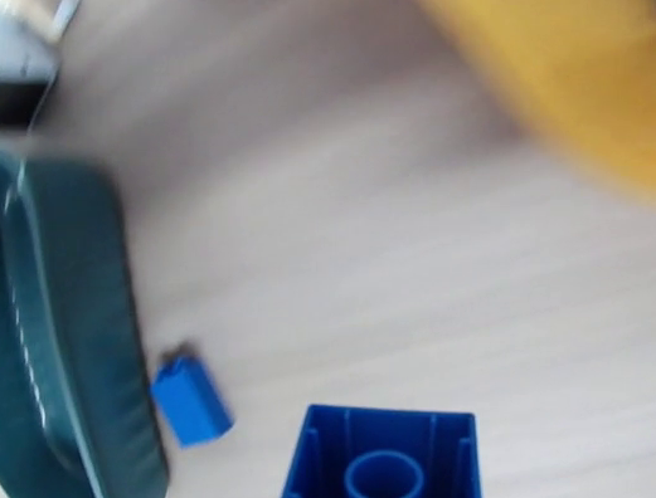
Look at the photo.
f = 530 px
**Quick one: depth of pixel [578, 234]?**
16.9 centimeters.

**Find the real distance, not the image one, between pixel [528, 47] and pixel [642, 78].**
4.1 centimeters.

**quick q: pixel [586, 198] farther from cam than pixel [324, 426]? Reply YES or NO.**
YES.

**What distance separates pixel [528, 47] from the camera?**
15.9 centimeters.

**From where this photo was taken, how far away is pixel [642, 78]?**
14.6 centimeters.

**From where this photo was taken, how far away is pixel [431, 497]?**
8.7 centimeters.

**Give me the range from the camera to pixel [72, 105].**
27.2 centimeters.

**Estimate, in the real 3D scene, the distance from pixel [578, 234] to pixel [586, 198].**
1.3 centimeters.

